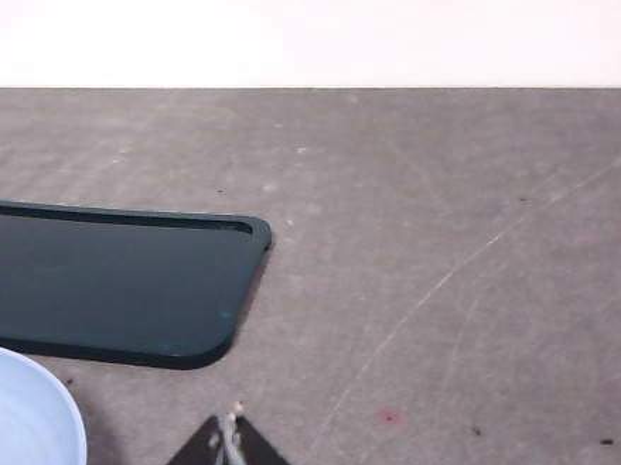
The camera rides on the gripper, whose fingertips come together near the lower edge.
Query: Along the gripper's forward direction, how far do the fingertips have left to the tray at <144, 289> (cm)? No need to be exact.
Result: roughly 26cm
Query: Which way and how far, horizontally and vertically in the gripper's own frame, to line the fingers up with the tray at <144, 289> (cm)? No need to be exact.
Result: left 5cm, then down 6cm
